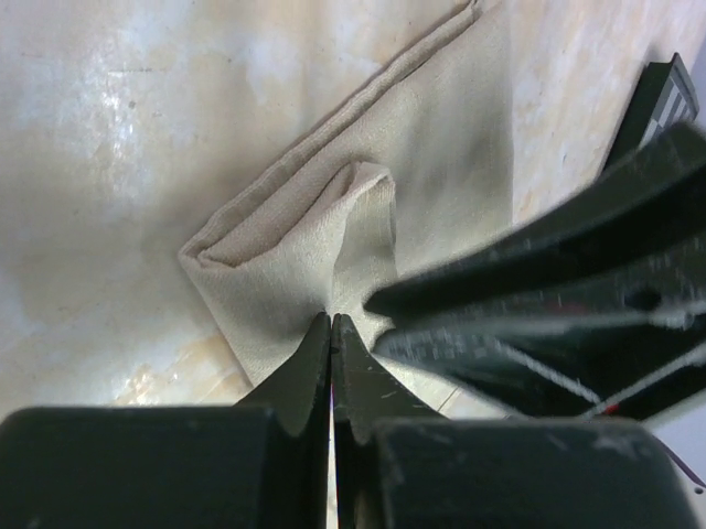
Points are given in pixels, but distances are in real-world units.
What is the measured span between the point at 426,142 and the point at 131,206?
0.119 metres

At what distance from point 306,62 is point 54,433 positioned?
13.0 cm

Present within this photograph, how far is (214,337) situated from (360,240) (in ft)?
0.197

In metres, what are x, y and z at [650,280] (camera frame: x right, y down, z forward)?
(0.086, 0.005, 0.140)

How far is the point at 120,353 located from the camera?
0.423ft

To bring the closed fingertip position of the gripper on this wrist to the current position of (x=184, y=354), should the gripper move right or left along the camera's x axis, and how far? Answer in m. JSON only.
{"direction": "left", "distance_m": 0.047}

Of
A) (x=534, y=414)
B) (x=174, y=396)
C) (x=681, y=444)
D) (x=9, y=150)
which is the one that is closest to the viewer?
(x=9, y=150)

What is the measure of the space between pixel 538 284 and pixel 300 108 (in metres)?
0.098

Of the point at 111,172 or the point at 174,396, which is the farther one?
the point at 174,396

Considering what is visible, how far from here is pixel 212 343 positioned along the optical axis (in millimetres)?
154

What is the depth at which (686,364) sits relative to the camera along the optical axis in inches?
5.88

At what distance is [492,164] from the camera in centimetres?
23.8

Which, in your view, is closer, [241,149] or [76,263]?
[76,263]

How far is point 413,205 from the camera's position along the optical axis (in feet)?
0.670

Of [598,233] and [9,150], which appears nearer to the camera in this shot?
[9,150]

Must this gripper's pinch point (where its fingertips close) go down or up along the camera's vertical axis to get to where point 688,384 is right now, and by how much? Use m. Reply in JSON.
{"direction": "down", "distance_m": 0.020}

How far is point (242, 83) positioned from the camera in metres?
0.126

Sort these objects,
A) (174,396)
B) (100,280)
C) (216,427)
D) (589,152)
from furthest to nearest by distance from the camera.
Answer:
(589,152), (174,396), (100,280), (216,427)

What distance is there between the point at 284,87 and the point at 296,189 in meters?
0.030

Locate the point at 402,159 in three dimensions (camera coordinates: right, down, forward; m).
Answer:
(0.019, -0.041, 0.186)

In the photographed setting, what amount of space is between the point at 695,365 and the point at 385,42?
0.478 feet

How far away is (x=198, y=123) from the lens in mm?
121

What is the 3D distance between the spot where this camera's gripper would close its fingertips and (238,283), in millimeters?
33

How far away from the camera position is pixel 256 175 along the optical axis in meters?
0.143

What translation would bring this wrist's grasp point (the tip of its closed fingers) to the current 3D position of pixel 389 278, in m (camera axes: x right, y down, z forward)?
(0.021, -0.014, 0.047)

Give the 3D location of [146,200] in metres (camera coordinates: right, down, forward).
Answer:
(-0.052, -0.016, 0.118)

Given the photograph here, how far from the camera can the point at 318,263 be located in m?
0.146
